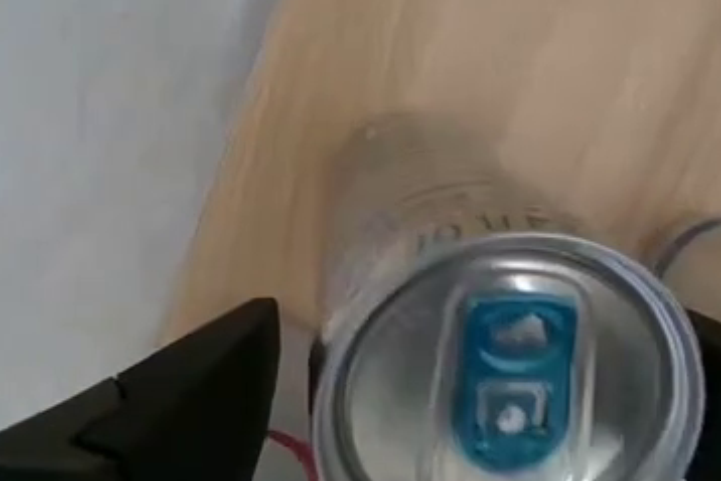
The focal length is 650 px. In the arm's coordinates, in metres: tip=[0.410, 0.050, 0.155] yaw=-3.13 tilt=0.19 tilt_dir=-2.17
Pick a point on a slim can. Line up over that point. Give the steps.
Slim can: at (500, 379)
Going straight down, the gripper lands at: (458, 329)
Gap right in the image ~ 0.000 m
Gap up in the image ~ 0.002 m
Image right, in the arm's axes = (cos(yaw), sin(yaw)) = (cos(-3.13), sin(-3.13)) = (-1.000, -0.012)
Image up, in the arm's axes = (-sin(yaw), cos(yaw)) = (0.012, -1.000)
Move = gap right * image right + gap up * image up = 0.000 * (-1.000, -0.012) + 0.002 * (0.012, -1.000) = (0.000, -0.002) m
Target = tip + move = (0.410, 0.050) + (0.000, -0.002) = (0.410, 0.048) m
Distance to move = sqrt(0.000**2 + (-0.002)**2) = 0.002 m
Lined up before moving (within 0.02 m)? 0.002 < 0.02, so yes
